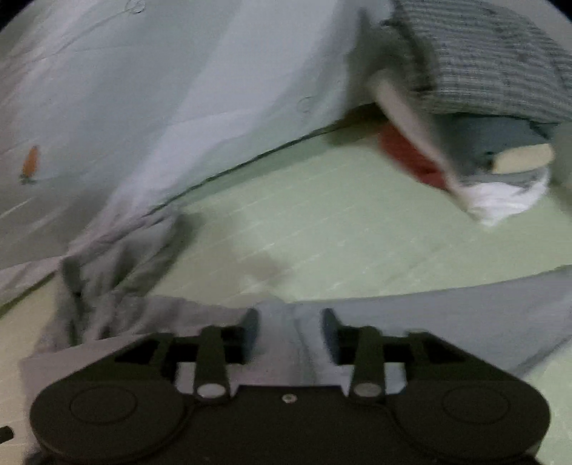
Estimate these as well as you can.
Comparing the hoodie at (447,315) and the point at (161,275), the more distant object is the point at (161,275).
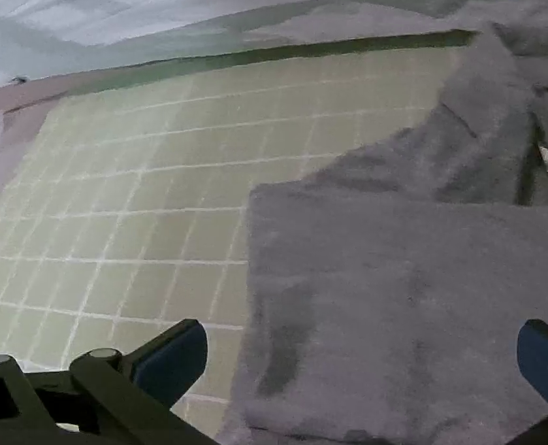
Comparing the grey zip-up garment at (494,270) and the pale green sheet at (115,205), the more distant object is the pale green sheet.
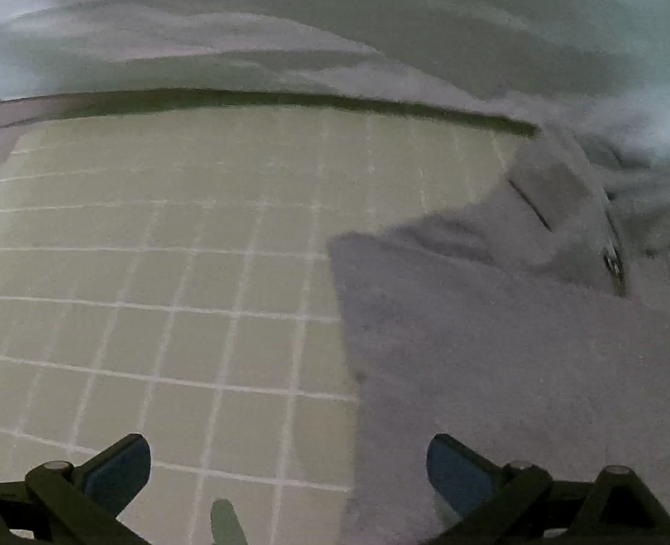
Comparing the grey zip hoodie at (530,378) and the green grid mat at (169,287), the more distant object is the green grid mat.
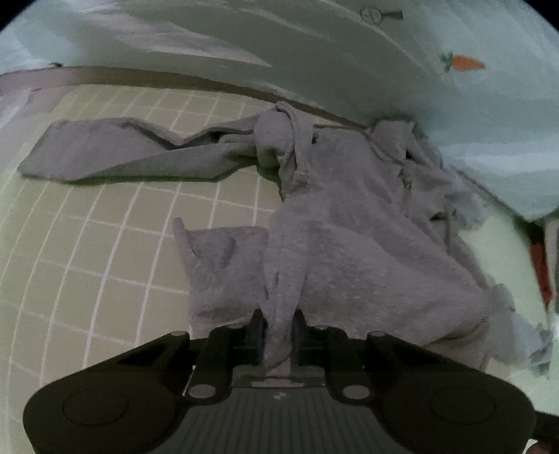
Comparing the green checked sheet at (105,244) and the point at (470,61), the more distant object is the point at (470,61).
